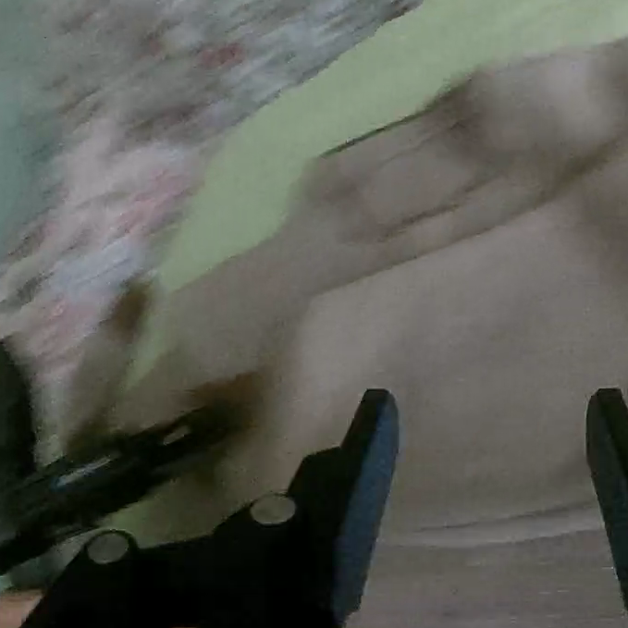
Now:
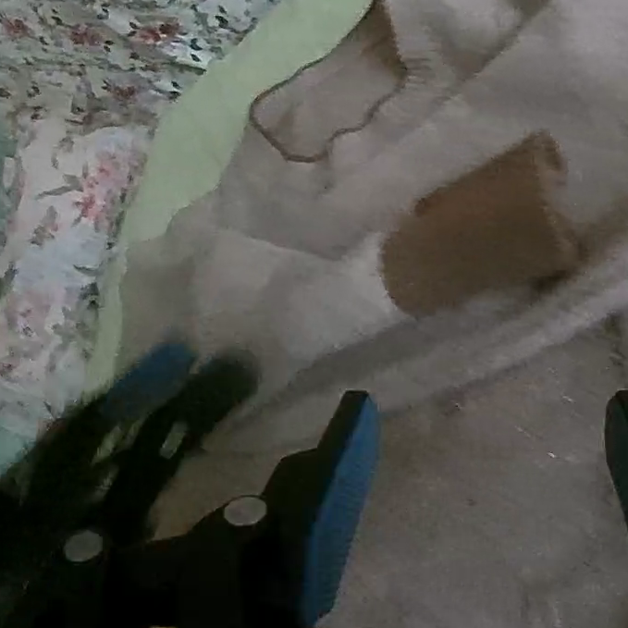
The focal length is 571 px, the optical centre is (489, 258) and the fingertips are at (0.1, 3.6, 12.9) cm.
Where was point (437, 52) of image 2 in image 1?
[533, 146]
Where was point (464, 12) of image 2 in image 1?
[560, 105]
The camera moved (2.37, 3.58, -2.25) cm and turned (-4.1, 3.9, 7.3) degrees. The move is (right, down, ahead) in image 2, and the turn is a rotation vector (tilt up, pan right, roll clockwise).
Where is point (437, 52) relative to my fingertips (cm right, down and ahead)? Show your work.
In image 1: (533, 146)
Lens distortion: too large to triangulate
Estimated depth ≈ 29.3 cm
Right of the camera ≈ -2.8 cm
Down from the camera ≈ -11.1 cm
Offset = (right, down, depth) - fingertips = (-2.8, -11.1, 29.3) - (0.1, 3.6, 12.9) = (-2.9, -14.7, 16.4) cm
If I closed now, would that point be between the fingertips? no
